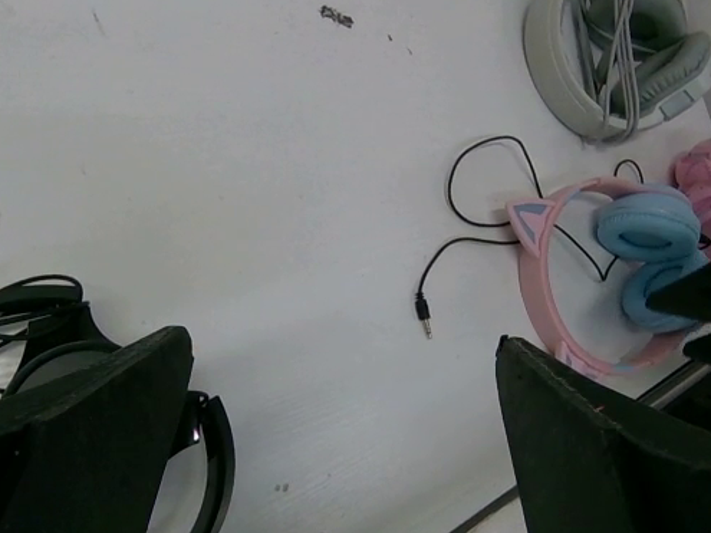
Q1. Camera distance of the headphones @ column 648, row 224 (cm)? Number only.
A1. 50.2

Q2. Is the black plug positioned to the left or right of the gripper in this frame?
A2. right

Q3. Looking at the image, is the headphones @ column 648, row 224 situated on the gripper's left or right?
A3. right

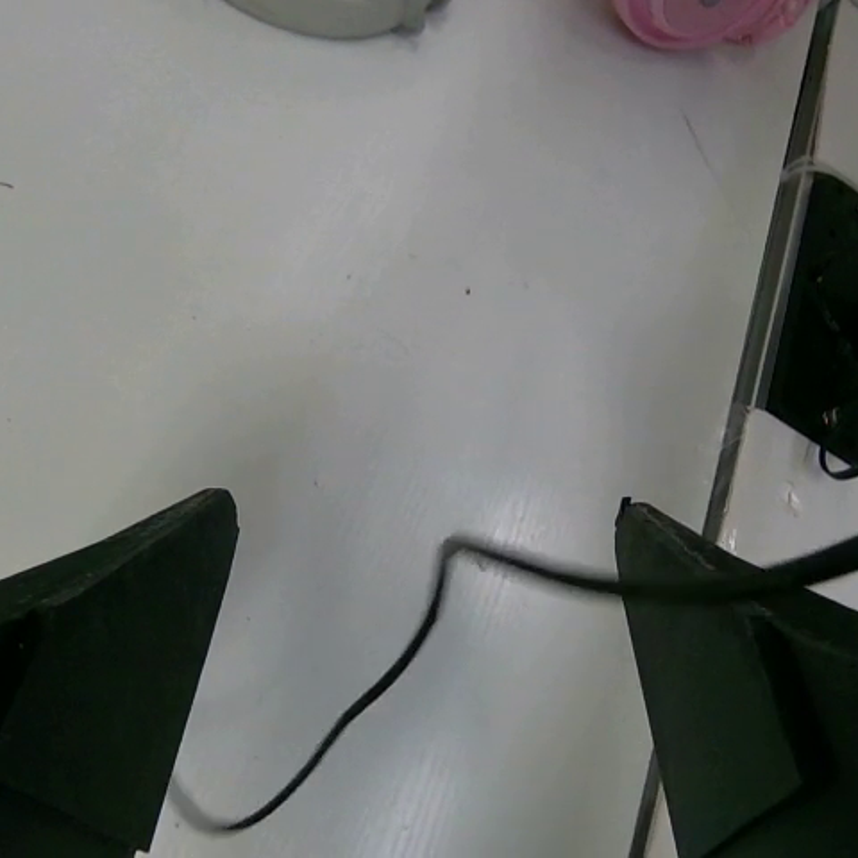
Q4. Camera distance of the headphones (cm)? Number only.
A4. 42.2

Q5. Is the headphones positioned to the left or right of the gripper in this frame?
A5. right

